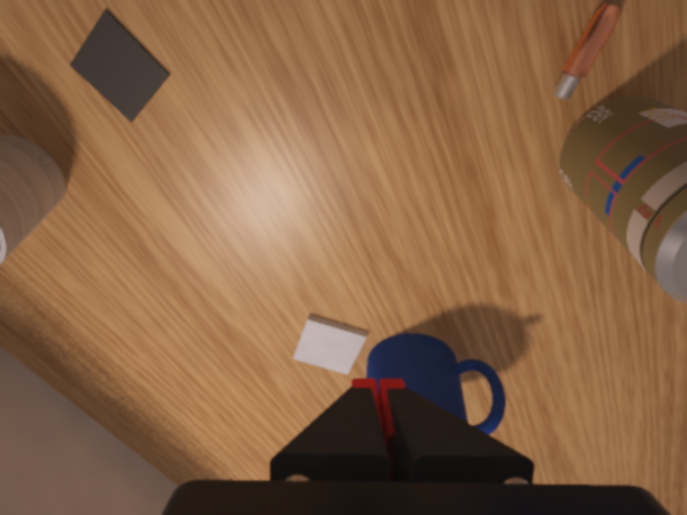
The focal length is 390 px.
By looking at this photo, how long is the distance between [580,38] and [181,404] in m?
0.505

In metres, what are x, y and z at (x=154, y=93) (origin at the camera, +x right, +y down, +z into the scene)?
(-0.126, -0.110, 0.261)

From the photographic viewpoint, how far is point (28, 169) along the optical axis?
0.896 feet

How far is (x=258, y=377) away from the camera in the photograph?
42.2 centimetres

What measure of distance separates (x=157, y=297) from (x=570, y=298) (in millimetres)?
368

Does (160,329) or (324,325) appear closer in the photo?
(324,325)

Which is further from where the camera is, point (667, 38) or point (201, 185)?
point (201, 185)

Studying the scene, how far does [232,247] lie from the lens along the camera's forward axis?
12.89 inches

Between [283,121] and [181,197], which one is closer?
[283,121]

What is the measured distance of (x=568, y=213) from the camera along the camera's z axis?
11.07 inches

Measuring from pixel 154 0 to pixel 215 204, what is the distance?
13.4 cm

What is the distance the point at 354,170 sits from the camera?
27.9 cm

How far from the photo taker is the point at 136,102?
0.868ft

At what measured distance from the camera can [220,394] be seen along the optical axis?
17.57 inches

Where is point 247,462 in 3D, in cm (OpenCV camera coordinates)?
(-13.0, 27.7, 52.6)

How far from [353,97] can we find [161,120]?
0.444 ft

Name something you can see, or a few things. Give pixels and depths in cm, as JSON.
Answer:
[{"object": "plug", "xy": [587, 50], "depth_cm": 21.3}, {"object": "tile", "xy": [329, 345], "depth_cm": 37.3}, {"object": "can", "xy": [635, 181], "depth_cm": 18.1}]

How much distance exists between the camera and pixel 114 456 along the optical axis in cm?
51.4
